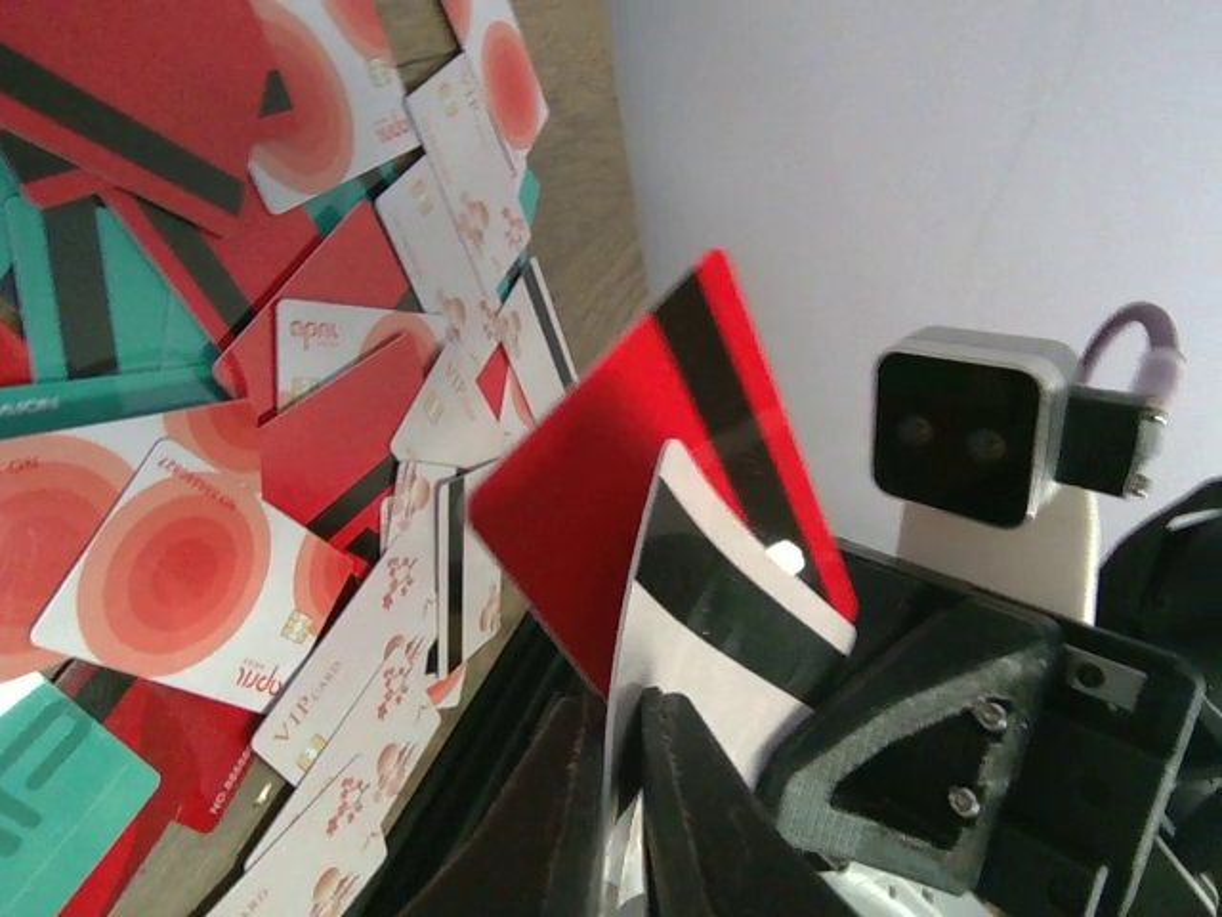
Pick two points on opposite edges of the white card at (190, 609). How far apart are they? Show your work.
Real span ≈ 5.4 cm
Edges: (145, 677), (263, 501)
Apparent span = sqrt((263 - 145)^2 + (677 - 501)^2) = 212 px
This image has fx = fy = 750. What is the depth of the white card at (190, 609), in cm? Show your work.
Depth = focal length * real span / apparent span = 750 * 5.4 / 212 = 19.1 cm
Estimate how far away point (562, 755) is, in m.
0.073
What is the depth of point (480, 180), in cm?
32.1
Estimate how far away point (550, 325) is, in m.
0.389
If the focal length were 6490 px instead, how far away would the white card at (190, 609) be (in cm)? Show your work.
Depth = focal length * real span / apparent span = 6490 * 5.4 / 212 = 165.3 cm
